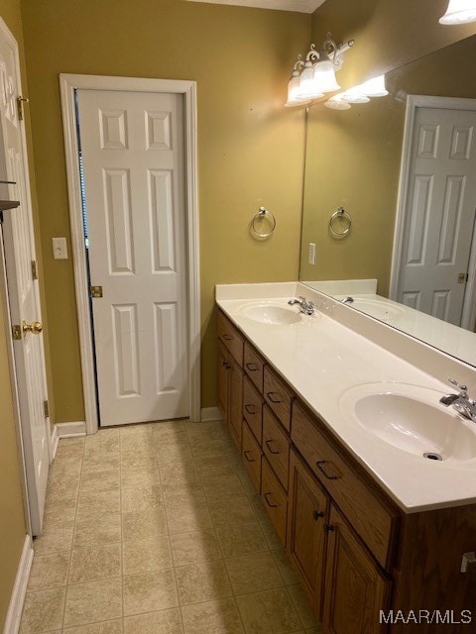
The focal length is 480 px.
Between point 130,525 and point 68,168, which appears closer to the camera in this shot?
point 130,525

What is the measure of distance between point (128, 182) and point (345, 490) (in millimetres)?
2128

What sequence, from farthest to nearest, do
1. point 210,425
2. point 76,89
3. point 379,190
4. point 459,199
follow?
point 210,425
point 76,89
point 379,190
point 459,199

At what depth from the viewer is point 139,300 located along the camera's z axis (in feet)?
9.62

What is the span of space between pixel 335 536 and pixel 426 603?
305 mm

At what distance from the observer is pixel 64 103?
8.29ft

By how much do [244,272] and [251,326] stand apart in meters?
0.69

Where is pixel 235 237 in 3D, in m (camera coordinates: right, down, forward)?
(-0.02, -0.49, 2.93)

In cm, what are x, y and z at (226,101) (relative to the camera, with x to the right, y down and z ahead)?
(-7, -124, 273)

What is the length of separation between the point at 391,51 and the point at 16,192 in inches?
67.6

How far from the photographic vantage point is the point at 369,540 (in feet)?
3.86

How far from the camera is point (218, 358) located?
3.07m

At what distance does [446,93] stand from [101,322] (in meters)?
2.16

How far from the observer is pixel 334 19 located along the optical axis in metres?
2.46

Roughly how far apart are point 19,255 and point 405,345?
163 cm

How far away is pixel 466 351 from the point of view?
1648mm

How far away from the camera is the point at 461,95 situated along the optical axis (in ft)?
5.22

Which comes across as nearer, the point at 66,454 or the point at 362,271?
the point at 362,271

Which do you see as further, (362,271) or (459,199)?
(362,271)

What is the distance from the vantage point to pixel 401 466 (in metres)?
1.15

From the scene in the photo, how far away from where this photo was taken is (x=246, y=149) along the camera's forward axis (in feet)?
9.25

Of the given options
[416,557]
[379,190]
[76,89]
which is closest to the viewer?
[416,557]

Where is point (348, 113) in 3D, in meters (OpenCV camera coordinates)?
(0.56, -1.03, 2.41)
